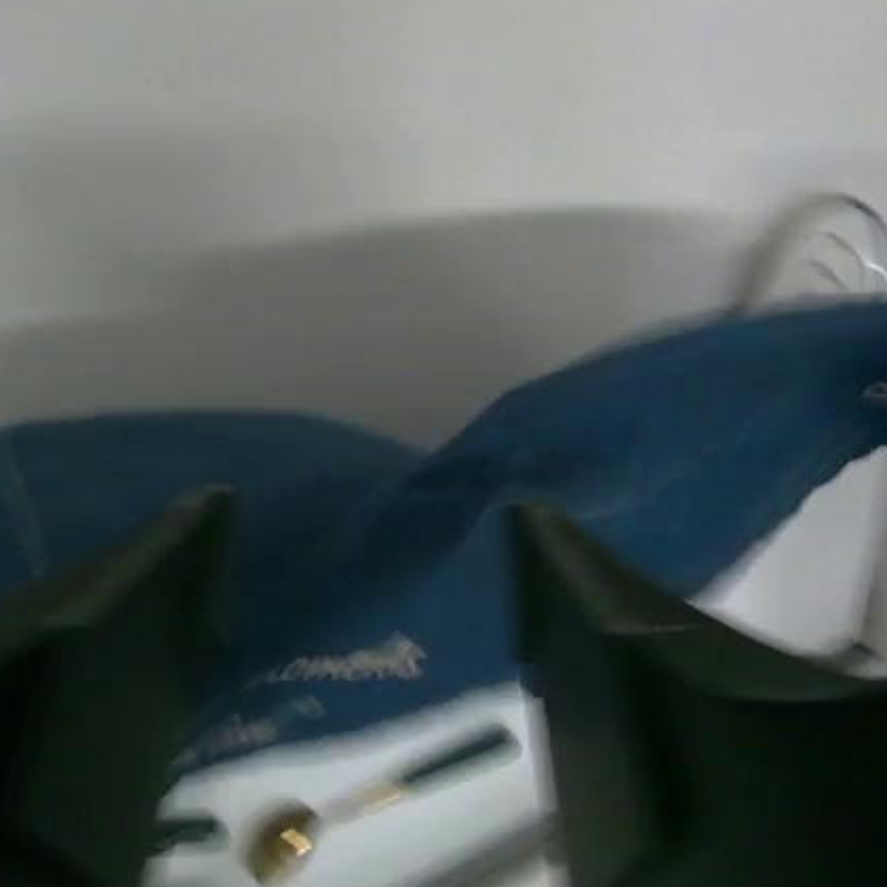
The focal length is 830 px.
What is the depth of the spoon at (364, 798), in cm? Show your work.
Actual size ~ 16.6 cm
Edges: (248, 865), (488, 729)
Apparent size = sqrt((488 - 248)**2 + (865 - 729)**2) = 276 px
Distance from the camera = focal length * actual size / apparent size = 830 * 16.6 / 276 = 49.9 cm
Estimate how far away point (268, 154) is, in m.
0.346
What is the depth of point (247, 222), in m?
0.348
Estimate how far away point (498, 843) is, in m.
0.570
